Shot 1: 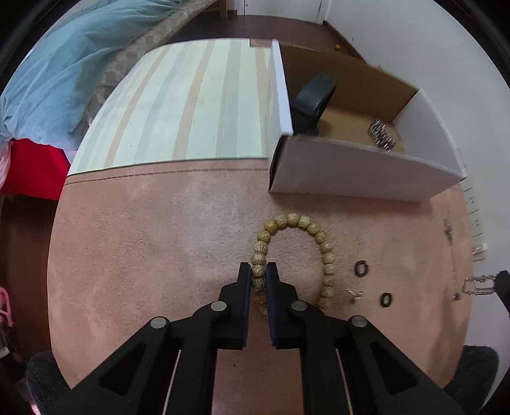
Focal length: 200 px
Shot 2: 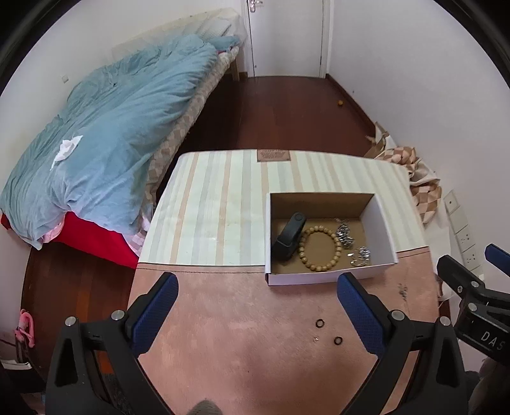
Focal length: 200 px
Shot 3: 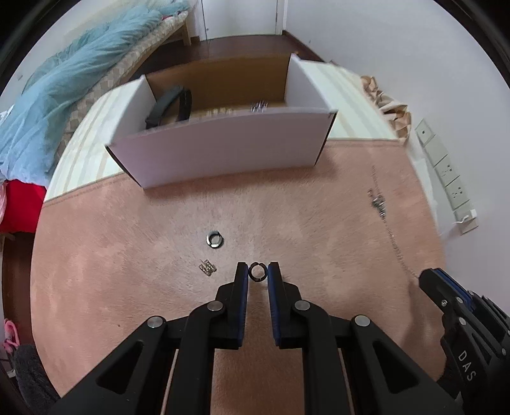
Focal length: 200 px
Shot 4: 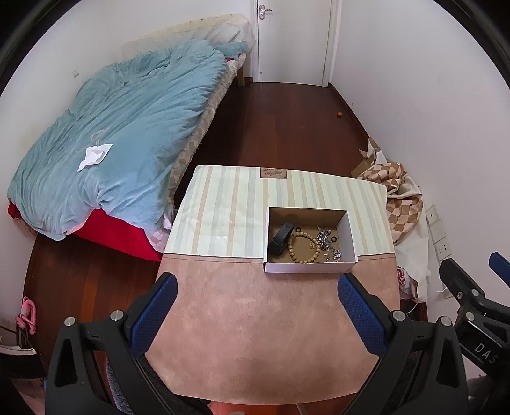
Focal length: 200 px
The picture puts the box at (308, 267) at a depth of 35 centimeters.
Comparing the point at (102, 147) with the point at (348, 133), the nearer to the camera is the point at (102, 147).
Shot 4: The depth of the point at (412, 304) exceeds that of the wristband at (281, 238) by 28 centimeters.
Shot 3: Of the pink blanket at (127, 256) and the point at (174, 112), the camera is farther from the point at (174, 112).
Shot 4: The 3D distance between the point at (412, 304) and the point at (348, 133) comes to 136 centimeters.
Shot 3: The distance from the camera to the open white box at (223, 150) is 15 centimeters.
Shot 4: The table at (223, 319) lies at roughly 35 centimeters from the camera.
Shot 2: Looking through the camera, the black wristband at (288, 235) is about 27 centimeters away.
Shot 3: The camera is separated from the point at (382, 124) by 23 centimeters.
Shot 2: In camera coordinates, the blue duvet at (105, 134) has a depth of 31 centimeters.
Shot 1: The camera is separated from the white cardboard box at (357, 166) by 11 centimeters.
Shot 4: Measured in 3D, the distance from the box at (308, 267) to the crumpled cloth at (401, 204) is 72 centimeters.
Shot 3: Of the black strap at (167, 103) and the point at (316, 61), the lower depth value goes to the black strap at (167, 103).
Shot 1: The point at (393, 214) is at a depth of 16 centimeters.
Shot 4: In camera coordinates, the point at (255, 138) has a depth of 136 centimeters.
